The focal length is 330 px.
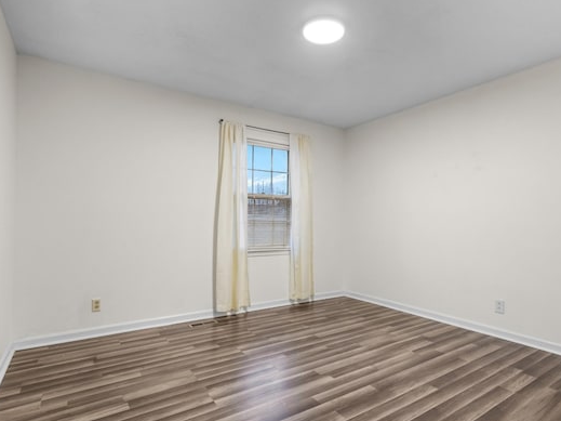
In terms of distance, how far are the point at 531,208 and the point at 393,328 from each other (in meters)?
1.78

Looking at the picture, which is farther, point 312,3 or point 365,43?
point 365,43

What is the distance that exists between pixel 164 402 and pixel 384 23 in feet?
9.80

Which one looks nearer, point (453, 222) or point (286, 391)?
point (286, 391)

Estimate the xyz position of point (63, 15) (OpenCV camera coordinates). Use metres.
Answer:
(-1.57, -1.41, 2.55)

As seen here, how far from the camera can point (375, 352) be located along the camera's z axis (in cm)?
284

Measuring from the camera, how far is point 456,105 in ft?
12.1

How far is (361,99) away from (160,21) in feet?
7.71

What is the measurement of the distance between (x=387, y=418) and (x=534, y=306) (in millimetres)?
2073

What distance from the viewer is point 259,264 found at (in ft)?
14.4

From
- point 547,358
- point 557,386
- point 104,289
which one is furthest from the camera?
point 104,289

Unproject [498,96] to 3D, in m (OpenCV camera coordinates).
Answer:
(2.22, -1.15, 3.28)

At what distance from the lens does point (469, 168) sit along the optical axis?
3.53m

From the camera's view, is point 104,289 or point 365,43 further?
point 104,289

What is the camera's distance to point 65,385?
233 cm

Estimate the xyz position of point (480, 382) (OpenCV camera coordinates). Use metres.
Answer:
(1.42, 1.22, 2.26)

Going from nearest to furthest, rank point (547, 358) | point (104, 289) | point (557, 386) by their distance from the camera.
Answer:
point (557, 386) < point (547, 358) < point (104, 289)

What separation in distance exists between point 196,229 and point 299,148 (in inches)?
72.3

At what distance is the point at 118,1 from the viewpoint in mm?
2358

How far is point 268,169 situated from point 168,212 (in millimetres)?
1484

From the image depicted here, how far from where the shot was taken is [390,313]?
4.08 metres

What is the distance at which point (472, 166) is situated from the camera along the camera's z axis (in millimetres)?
3501

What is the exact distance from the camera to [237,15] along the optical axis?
2438mm
